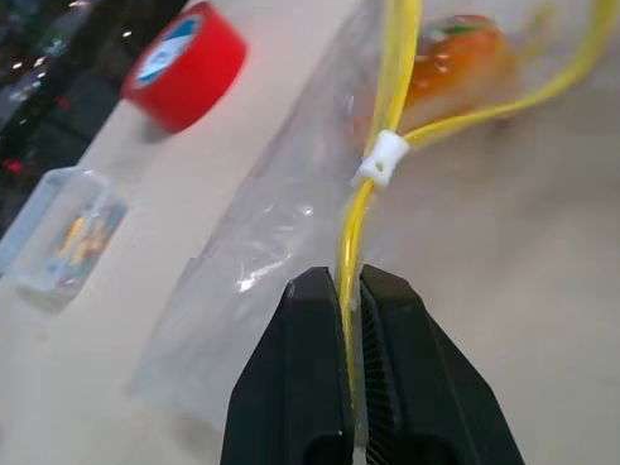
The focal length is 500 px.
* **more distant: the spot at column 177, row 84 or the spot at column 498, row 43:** the spot at column 177, row 84
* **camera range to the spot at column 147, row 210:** 38 centimetres
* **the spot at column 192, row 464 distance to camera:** 20 centimetres
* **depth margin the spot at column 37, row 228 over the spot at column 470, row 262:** 28 centimetres
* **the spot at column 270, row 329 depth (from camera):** 8 centimetres
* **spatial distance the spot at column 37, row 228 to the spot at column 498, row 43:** 42 centimetres
